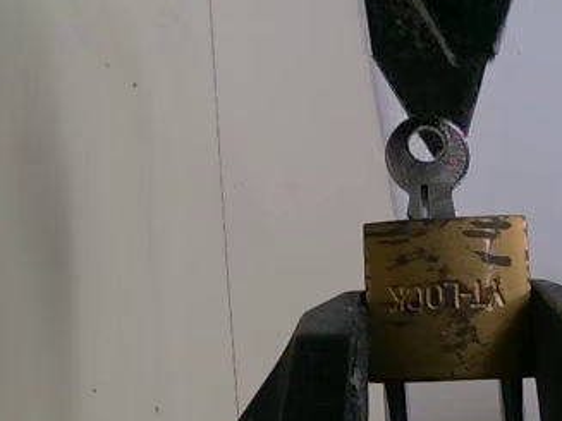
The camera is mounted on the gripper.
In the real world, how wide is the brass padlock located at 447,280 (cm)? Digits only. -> 2.3
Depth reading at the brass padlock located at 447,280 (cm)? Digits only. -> 9.7
